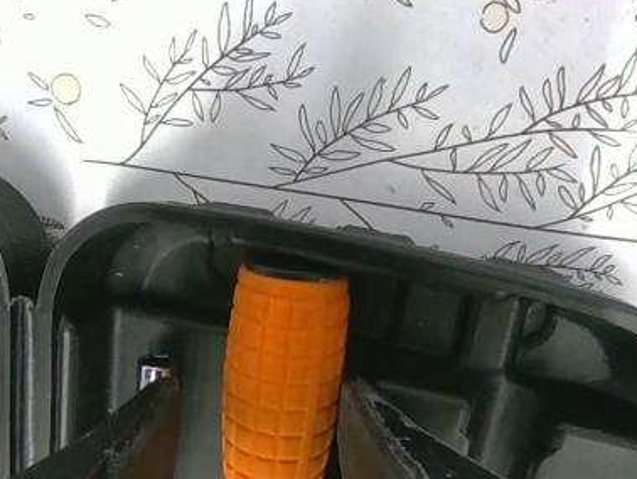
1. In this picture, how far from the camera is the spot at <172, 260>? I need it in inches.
6.5 inches
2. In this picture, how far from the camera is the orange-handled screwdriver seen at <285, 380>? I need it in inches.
5.3 inches
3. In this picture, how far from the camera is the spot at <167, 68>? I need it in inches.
6.5 inches
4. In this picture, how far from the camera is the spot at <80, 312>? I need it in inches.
6.1 inches
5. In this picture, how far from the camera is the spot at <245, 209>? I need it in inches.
6.5 inches
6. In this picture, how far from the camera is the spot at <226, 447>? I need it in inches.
5.7 inches
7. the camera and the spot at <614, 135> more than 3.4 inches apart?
yes
